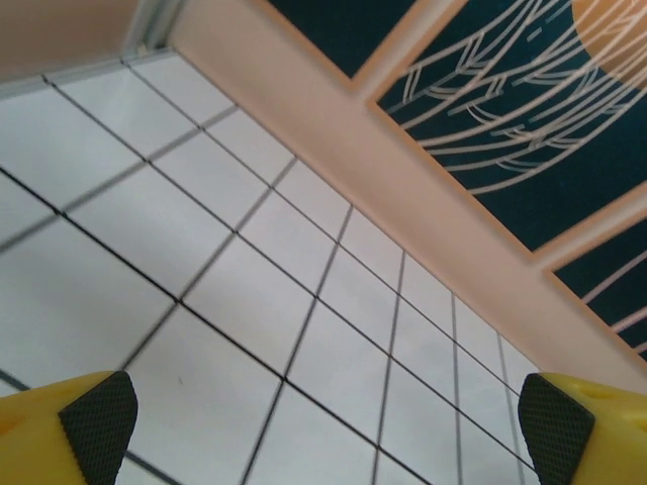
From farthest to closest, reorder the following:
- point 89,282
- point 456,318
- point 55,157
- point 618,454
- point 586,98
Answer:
point 456,318 > point 586,98 > point 55,157 > point 89,282 > point 618,454

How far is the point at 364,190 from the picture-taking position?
1.856 ft

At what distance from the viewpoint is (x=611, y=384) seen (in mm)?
643

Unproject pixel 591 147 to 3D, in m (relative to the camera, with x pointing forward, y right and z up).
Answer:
(0.471, 0.322, 0.117)

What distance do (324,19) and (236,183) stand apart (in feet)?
0.749

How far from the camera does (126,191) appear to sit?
32.1cm

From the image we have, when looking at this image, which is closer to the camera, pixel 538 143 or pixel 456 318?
pixel 538 143

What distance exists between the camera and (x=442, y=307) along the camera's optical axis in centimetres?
54.1

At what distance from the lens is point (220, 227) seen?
36.4 centimetres

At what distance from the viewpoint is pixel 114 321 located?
252 millimetres

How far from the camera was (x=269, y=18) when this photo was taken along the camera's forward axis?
1.581 ft

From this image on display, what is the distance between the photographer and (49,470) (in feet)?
0.221

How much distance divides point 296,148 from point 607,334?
542mm

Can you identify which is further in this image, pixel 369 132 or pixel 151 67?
pixel 369 132

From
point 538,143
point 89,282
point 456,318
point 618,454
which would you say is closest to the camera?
point 618,454

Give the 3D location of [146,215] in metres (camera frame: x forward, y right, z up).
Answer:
(0.318, -0.140, 0.023)

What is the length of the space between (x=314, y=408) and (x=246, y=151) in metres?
0.296

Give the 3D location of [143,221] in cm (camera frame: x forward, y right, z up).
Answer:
(31.3, -14.0, 1.8)

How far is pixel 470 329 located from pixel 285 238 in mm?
307

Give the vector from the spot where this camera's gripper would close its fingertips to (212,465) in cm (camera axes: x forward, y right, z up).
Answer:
(14.4, -6.7, -9.8)

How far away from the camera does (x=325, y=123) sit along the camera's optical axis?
1.746 ft

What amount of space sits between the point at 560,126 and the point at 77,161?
1.653ft

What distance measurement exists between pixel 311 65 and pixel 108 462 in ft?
1.630

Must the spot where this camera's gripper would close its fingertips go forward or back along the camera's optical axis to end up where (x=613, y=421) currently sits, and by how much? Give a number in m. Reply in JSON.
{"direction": "back", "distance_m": 0.026}

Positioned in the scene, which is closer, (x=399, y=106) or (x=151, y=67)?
(x=151, y=67)

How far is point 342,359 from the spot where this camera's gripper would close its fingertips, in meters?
0.277

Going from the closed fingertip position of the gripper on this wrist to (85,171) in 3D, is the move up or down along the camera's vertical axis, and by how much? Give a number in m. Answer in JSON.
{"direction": "up", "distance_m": 0.091}
